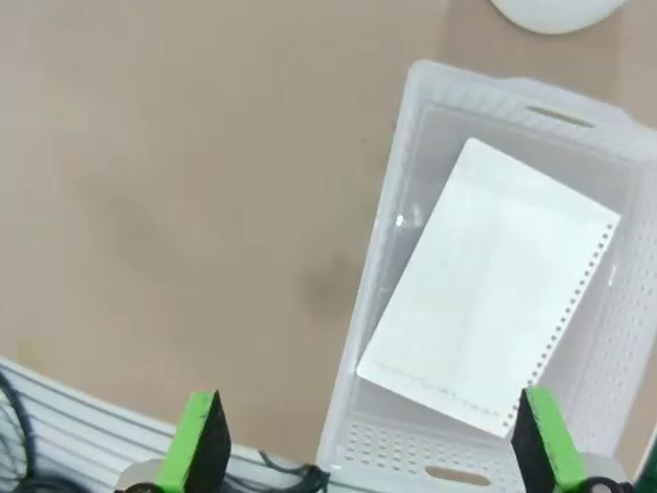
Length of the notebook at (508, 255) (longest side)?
8.2in
